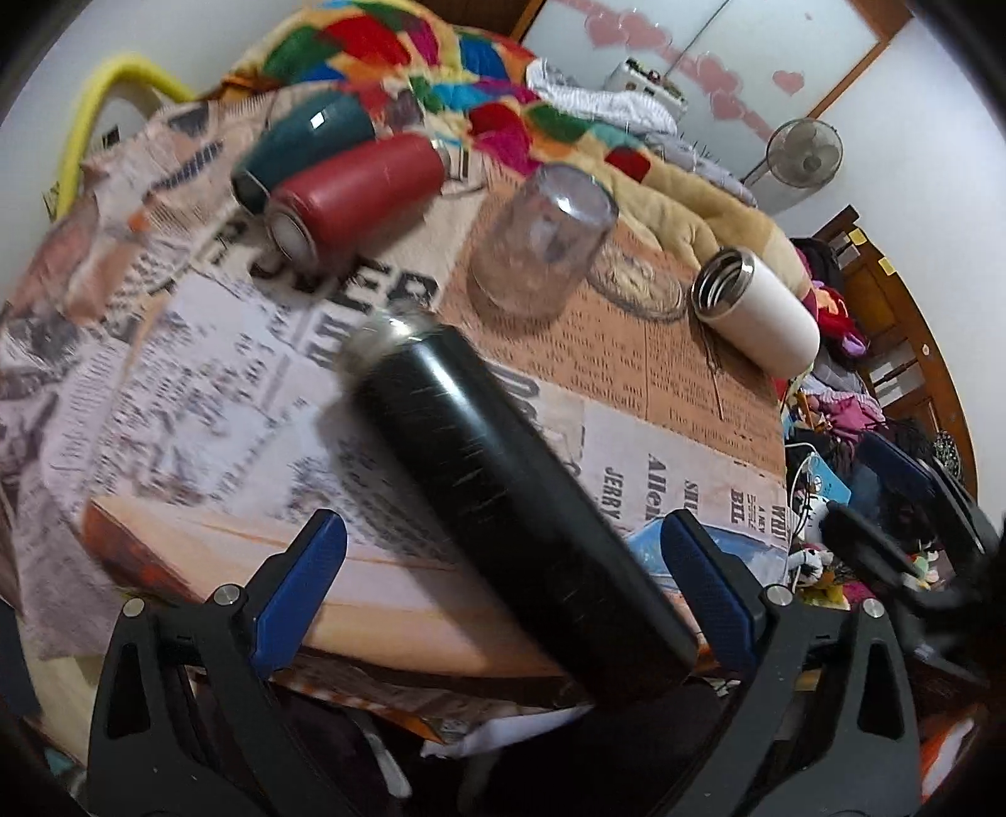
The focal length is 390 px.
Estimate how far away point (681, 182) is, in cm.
58.9
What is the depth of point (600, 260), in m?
0.303
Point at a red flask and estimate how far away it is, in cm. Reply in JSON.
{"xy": [359, 189], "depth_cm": 17.6}
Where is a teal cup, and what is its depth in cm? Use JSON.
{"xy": [309, 142], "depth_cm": 16.9}
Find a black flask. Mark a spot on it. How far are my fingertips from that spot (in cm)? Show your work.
Where the fingertips would meet: pixel (502, 505), depth ≈ 13.1 cm
Black flask: pixel (503, 491), depth ≈ 13.7 cm
Forward = object depth − fingertip depth = 13.7 − 13.1 = 0.6 cm
Right of the fingertips ≈ 0.0 cm
Down from the fingertips ≈ -0.4 cm
Distance = √(forward² + right² + down²) = √(0.6² + 0.0² + (-0.4)²) = 0.7 cm
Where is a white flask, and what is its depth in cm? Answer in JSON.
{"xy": [758, 312], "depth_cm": 27.5}
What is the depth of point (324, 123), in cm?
17.1
